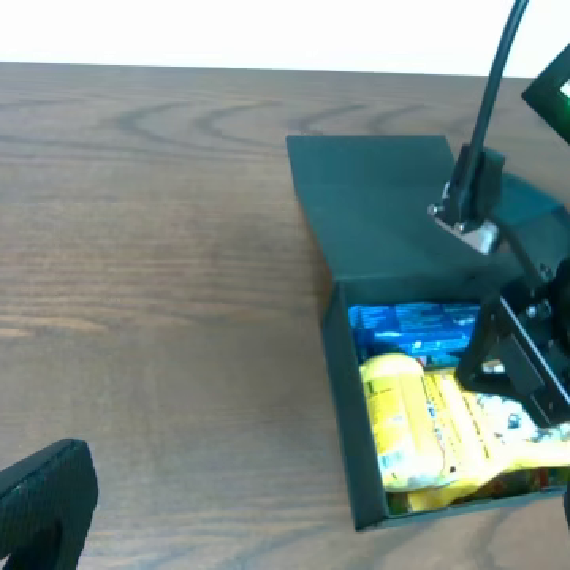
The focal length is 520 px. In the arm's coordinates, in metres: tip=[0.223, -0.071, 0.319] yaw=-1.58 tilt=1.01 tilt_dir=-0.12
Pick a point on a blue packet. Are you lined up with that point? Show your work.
Blue packet: at (420, 330)
Spot straight below the gripper: (245, 563)
Gap right in the image ≈ 0.132 m
Gap up in the image ≈ 0.178 m
Image right, in the arm's axes = (cos(yaw), sin(yaw)) = (cos(-1.58), sin(-1.58)) = (-0.009, -1.000)
Image up, in the arm's axes = (-sin(yaw), cos(yaw)) = (1.000, -0.009)
Move = gap right · image right + gap up · image up = 0.132 · (-0.009, -1.000) + 0.178 · (1.000, -0.009) = (0.177, -0.134) m
Target = tip + move = (0.223, -0.071) + (0.177, -0.134) = (0.400, -0.205) m
Distance to move = √(0.177² + (-0.134)²) = 0.222 m
Lined up (within 0.02 m)? 0.222 ≥ 0.02, so no
